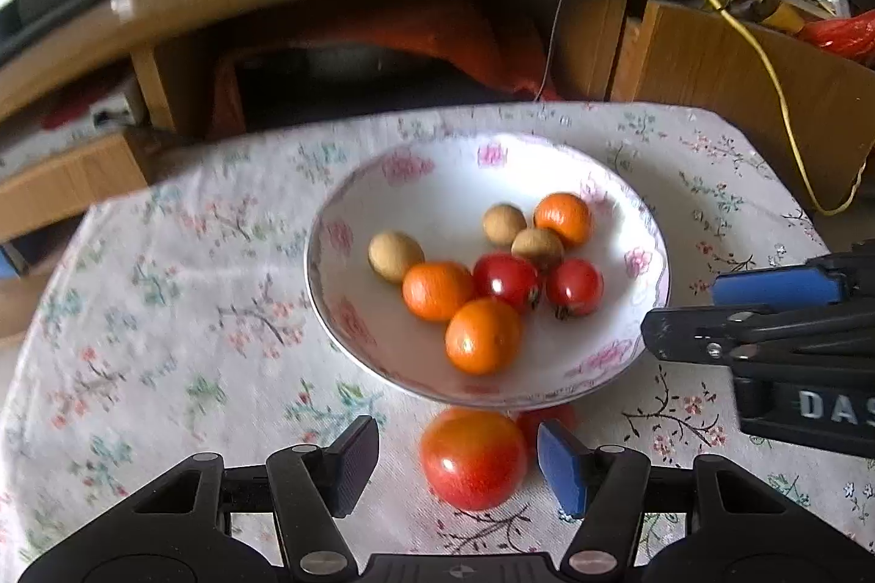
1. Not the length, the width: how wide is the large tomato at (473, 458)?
About 41 millimeters across.
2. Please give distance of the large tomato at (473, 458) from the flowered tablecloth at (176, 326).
Just about 183 millimeters.
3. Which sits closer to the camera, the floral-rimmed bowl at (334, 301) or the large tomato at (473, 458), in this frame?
I'd say the large tomato.
